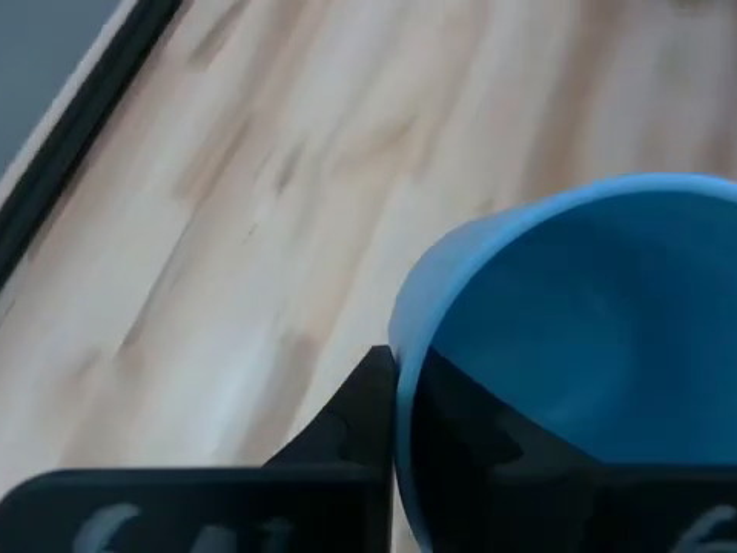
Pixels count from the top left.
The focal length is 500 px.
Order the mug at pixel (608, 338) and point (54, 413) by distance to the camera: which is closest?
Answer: The mug at pixel (608, 338) is closer to the camera.
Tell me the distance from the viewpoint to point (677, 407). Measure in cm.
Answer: The camera is 13.6 cm from point (677, 407).
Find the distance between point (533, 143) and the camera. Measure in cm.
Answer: 42.2 cm.
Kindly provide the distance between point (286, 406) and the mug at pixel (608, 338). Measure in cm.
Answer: Straight line: 24.4 cm.
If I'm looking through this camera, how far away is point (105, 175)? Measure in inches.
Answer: 14.7 in, roughly.
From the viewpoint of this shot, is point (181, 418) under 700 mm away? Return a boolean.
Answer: true
